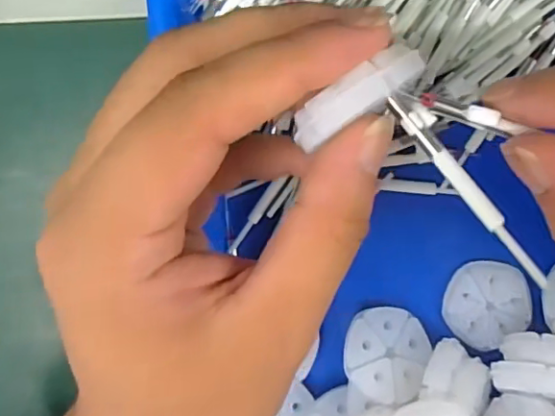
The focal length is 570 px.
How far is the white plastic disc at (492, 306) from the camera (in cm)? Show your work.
Opposite edges: (487, 260), (487, 352)
Physical span ≈ 4.1 cm
Span in the image = 352 - 260 = 92 px
Depth = focal length · physical span / span in the image = 570 · 4.1 / 92 = 25.4 cm
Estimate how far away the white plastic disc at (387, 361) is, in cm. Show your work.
Opposite edges: (387, 306), (387, 405)
Physical span ≈ 4.2 cm
Span in the image = 405 - 306 = 99 px
Depth = focal length · physical span / span in the image = 570 · 4.2 / 99 = 24.2 cm
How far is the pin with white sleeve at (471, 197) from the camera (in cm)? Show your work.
Opposite edges: (395, 95), (546, 284)
Physical span ≈ 6.4 cm
Span in the image = √((546 - 395)² + (284 - 95)²) = 242 px
Depth = focal length · physical span / span in the image = 570 · 6.4 / 242 = 15.1 cm
